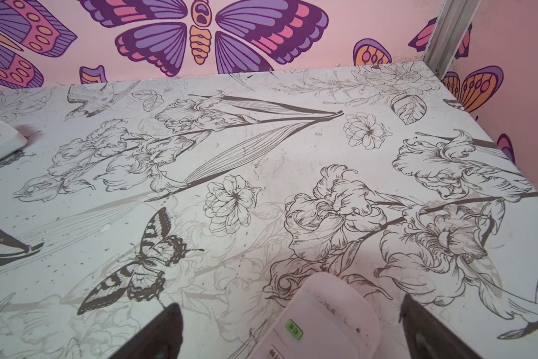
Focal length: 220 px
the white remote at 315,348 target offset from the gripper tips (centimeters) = 2 to the right, then 6 down, then 2 forward
